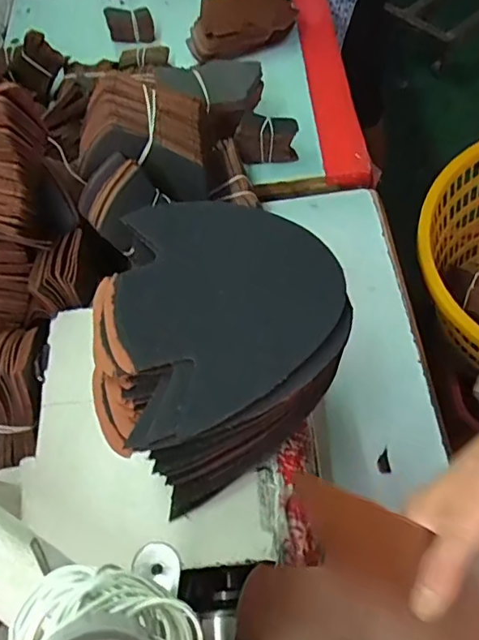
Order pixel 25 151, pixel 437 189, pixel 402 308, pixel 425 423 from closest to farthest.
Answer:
1. pixel 25 151
2. pixel 425 423
3. pixel 402 308
4. pixel 437 189

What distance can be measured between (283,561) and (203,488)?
74mm

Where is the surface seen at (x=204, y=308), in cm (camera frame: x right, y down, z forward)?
(-2.7, -0.9, 41.9)

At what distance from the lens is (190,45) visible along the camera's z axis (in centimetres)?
82.1

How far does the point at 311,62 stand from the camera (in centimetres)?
80.8

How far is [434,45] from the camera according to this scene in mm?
1732

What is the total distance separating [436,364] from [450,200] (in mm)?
420

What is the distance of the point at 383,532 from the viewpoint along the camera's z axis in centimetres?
33.1

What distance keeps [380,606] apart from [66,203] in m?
0.427

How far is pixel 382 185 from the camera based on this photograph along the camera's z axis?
1.792m

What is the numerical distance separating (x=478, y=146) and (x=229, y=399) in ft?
2.383

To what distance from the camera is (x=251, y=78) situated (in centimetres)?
69.8

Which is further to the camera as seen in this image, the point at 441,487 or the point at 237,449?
the point at 237,449

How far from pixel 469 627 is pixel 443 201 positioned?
2.447ft

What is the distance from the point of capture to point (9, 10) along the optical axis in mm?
934

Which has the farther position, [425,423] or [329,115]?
[329,115]

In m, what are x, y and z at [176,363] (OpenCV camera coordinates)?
(-0.046, 0.032, 0.397)

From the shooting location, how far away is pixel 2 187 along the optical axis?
1.462ft

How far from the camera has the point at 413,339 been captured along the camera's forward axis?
594 millimetres

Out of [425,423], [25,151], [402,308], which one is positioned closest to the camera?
[25,151]

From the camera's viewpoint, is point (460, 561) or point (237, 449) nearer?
point (460, 561)

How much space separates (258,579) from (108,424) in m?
0.164

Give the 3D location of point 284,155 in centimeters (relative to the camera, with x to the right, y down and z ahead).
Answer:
(5.8, -21.4, 70.4)
